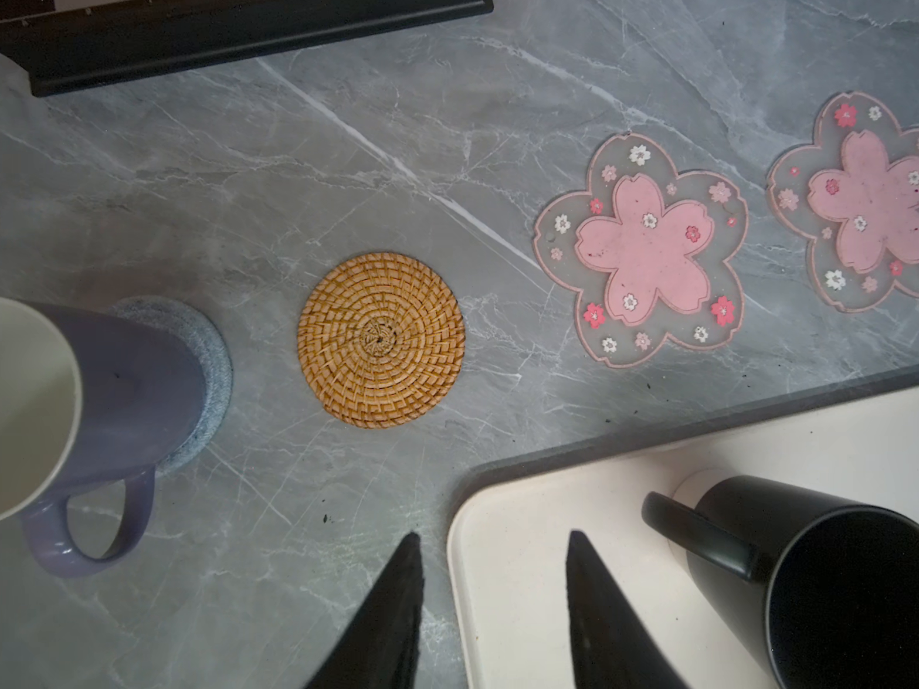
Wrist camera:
remaining fingertip advance to the tray located at <909, 450>: 14.4 centimeters
the handle located at <667, 516> L-R distance from jaws: 8.3 centimeters to the right
sideways and up-down end effector shift to the black mug located at <831, 584>: 18.1 centimeters to the right and 11.9 centimeters down
